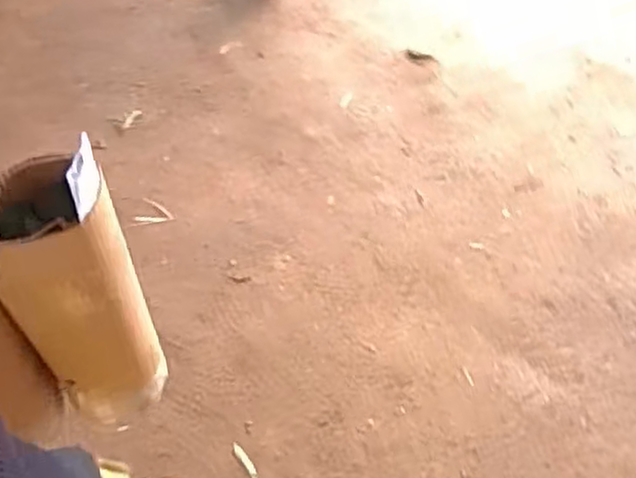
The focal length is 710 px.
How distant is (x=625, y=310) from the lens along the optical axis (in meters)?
1.490

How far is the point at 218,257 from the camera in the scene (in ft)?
5.262

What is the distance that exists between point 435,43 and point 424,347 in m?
0.914

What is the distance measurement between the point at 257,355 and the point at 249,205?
37.3 centimetres

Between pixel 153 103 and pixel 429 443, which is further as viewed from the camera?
pixel 153 103

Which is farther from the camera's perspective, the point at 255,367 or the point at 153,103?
the point at 153,103

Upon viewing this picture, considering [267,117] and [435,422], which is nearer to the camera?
[435,422]

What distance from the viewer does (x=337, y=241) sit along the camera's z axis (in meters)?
1.639

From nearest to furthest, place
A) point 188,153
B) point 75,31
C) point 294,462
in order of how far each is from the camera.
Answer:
point 294,462, point 188,153, point 75,31

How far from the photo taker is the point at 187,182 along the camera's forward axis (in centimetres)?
171.6

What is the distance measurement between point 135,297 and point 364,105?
3.982ft

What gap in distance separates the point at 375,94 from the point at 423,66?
0.159 metres

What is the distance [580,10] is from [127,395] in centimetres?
184.1

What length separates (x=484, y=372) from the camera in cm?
144.0

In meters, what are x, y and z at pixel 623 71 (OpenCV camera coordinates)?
(0.808, -0.442, 1.810)

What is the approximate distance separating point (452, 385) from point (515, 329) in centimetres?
18.7

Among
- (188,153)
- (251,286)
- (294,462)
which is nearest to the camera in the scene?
(294,462)

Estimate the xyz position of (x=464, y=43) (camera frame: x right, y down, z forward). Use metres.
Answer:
(0.410, -0.547, 1.939)

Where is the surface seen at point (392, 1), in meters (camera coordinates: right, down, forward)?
(0.221, -0.703, 2.059)

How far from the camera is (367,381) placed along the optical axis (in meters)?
1.440

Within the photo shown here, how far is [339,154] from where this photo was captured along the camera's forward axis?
5.796 ft

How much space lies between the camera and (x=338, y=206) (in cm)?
168.4

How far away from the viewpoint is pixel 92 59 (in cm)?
191.7
